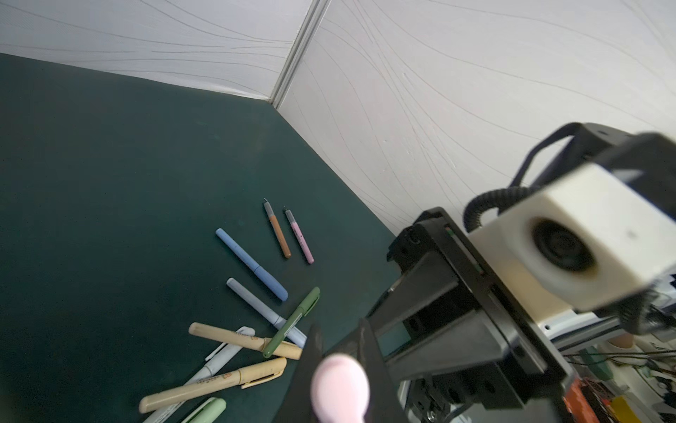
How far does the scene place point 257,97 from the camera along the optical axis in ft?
2.557

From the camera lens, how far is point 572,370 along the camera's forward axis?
11.0 cm

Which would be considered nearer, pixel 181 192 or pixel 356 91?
pixel 181 192

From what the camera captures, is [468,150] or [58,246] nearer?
[58,246]

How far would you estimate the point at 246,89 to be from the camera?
0.726 meters

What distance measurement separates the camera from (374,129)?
0.694 metres

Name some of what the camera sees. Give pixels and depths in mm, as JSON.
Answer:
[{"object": "blue pen", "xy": [252, 265], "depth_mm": 339}, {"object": "orange pen", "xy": [278, 234], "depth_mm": 410}, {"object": "dark green pen", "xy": [292, 322], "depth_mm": 302}, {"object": "tan pen", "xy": [241, 338], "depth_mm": 256}, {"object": "white pen", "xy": [219, 362], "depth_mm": 242}, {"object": "small pink pen", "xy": [300, 240], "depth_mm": 431}]

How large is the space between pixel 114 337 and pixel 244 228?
19.4 centimetres

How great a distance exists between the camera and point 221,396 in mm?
234

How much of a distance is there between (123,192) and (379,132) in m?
0.585

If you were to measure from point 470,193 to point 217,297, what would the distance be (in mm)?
597

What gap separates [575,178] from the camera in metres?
0.069

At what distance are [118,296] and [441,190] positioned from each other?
2.152 ft

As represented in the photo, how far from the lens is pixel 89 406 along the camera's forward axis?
186mm

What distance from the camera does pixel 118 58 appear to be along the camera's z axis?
1.488ft

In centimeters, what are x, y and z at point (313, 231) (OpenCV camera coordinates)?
(-4.0, 5.3, 48.1)

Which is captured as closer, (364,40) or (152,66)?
(152,66)

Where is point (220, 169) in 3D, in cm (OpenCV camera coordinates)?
(-21.3, -5.9, 44.6)
